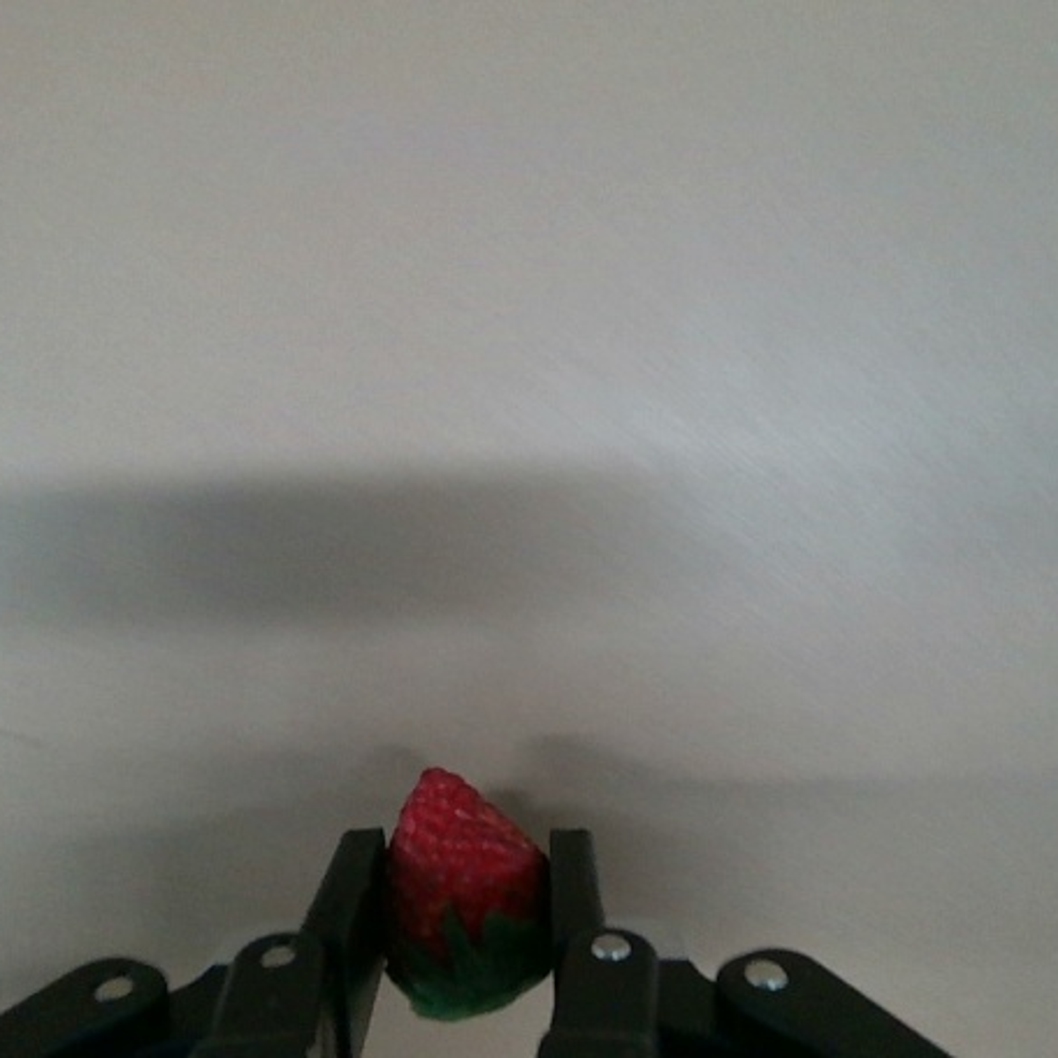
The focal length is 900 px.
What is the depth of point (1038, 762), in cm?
18.2
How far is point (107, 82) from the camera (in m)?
0.18
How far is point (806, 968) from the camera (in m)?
0.11
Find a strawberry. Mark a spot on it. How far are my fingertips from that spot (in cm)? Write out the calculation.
Where the fingertips would meet: at (468, 887), depth ≈ 16.4 cm
Strawberry: at (467, 875), depth ≈ 14.3 cm
Forward = object depth - fingertip depth = 14.3 - 16.4 = -2.1 cm
Right of the fingertips ≈ 0.1 cm
Down from the fingertips ≈ -1.0 cm
Distance = √(forward² + right² + down²) = √((-2.1)² + 0.1² + (-1.0)²) = 2.3 cm
